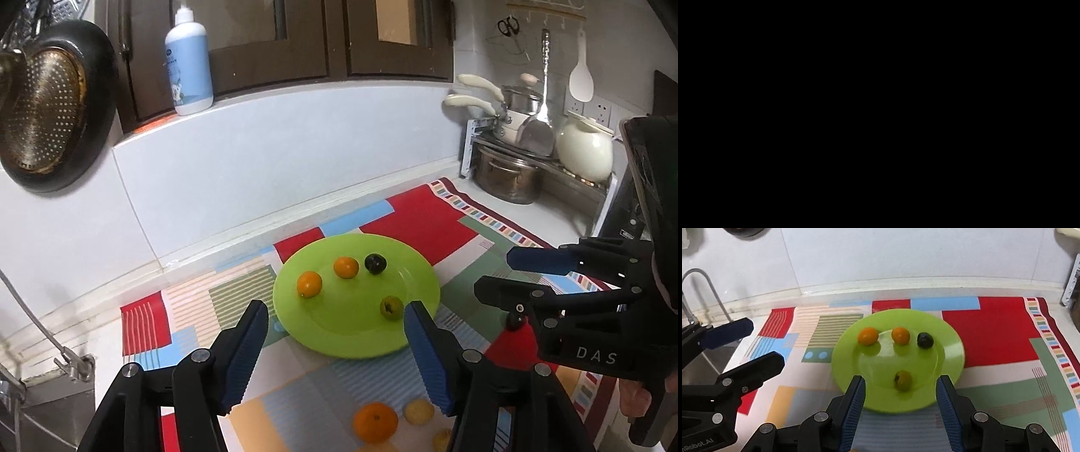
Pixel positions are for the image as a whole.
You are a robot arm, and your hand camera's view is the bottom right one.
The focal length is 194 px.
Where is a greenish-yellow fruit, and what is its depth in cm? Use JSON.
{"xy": [903, 381], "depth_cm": 25.8}
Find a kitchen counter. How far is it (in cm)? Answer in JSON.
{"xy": [1007, 291], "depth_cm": 40.4}
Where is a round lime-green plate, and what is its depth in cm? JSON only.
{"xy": [948, 360], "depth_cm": 29.6}
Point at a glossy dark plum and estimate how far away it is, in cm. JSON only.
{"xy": [925, 340], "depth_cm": 31.4}
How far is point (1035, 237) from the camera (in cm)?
32.2
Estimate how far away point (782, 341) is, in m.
0.37
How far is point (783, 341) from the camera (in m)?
0.37
